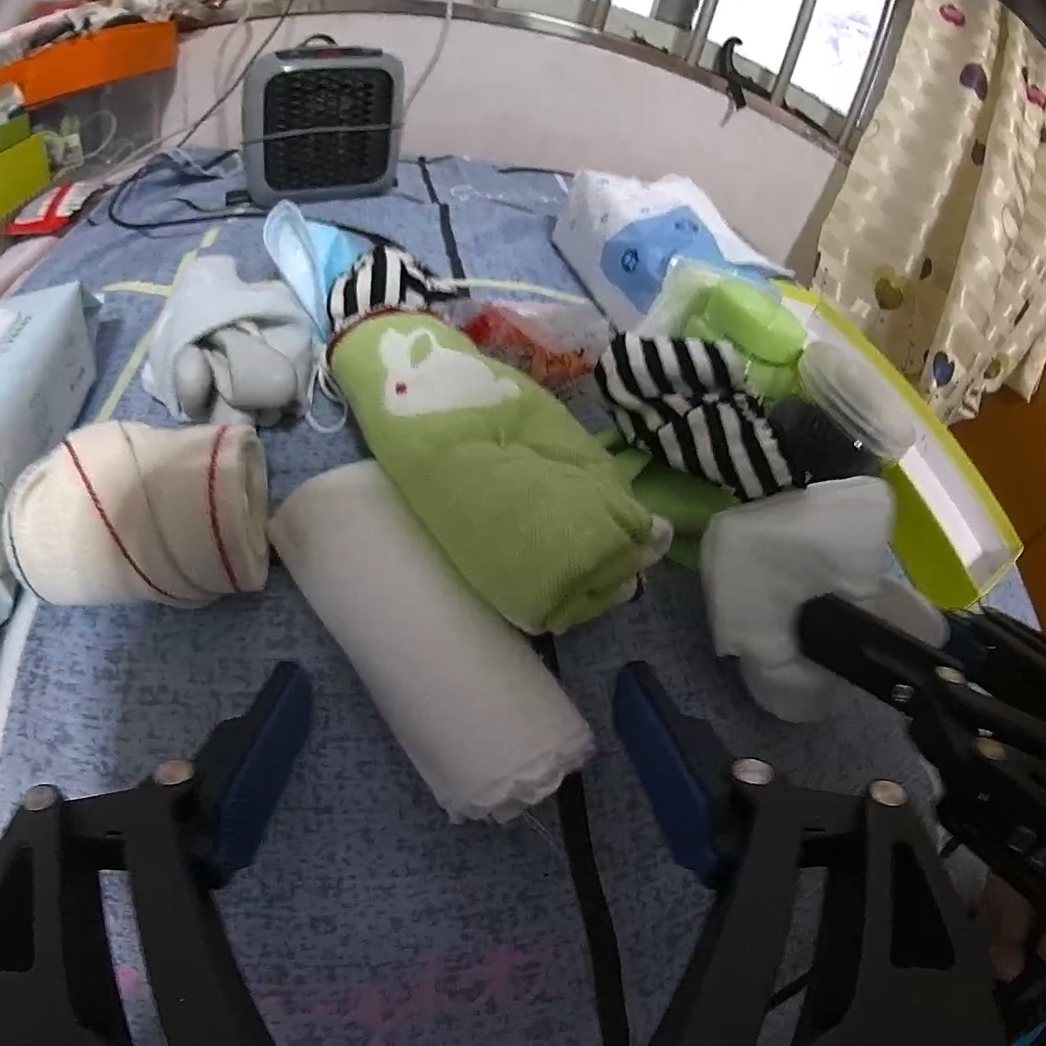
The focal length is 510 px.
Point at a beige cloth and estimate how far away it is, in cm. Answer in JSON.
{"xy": [133, 512], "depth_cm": 9.9}
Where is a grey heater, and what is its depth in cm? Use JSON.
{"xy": [344, 169], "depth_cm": 29.1}
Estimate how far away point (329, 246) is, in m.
0.19
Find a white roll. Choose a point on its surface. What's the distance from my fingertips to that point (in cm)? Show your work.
Where the fingertips would meet: at (458, 667), depth ≈ 13.1 cm
White roll: at (462, 690), depth ≈ 10.4 cm
Ahead = object depth - fingertip depth = 10.4 - 13.1 = -2.7 cm
Right of the fingertips ≈ 0.1 cm
Down from the fingertips ≈ -0.2 cm
Straight-line distance = sqrt(ahead^2 + right^2 + down^2) = sqrt((-2.7)^2 + 0.1^2 + (-0.2)^2) = 2.7 cm
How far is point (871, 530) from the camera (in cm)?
10.4
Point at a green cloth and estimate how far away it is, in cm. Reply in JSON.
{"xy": [513, 490], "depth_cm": 11.3}
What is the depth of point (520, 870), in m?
0.10
